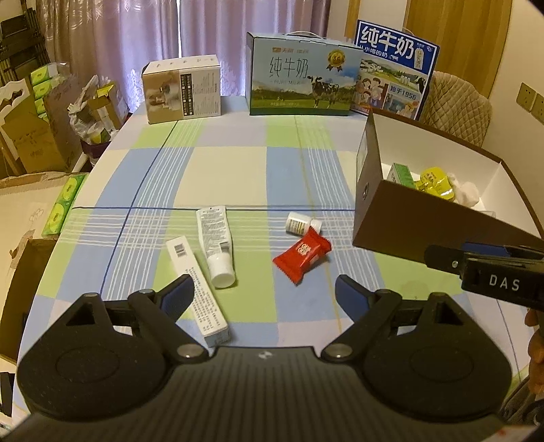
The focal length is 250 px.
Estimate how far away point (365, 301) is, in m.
0.097
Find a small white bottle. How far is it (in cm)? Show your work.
Pixel: (297, 224)
Endpoints: (286, 220), (320, 230)
Apparent span = sqrt((320 - 286)^2 + (230 - 220)^2) = 35 px
True span: about 4.8 cm
Depth = focal length * true span / apparent span = 250 * 4.8 / 35 = 34.3 cm
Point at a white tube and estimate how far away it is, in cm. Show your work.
Pixel: (214, 234)
Endpoints: (202, 250), (232, 244)
Apparent span = sqrt((232 - 202)^2 + (250 - 244)^2) = 31 px
True span: about 3.8 cm
Depth = focal length * true span / apparent span = 250 * 3.8 / 31 = 30.6 cm
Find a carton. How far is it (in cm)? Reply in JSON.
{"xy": [295, 74], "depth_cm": 53.3}
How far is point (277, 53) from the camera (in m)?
0.487
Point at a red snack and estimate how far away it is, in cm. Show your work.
Pixel: (295, 261)
Endpoints: (284, 272), (321, 236)
Apparent span = sqrt((321 - 284)^2 + (272 - 236)^2) = 52 px
True span: about 6.5 cm
Depth = focal length * true span / apparent span = 250 * 6.5 / 52 = 31.2 cm
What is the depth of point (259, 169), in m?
0.452
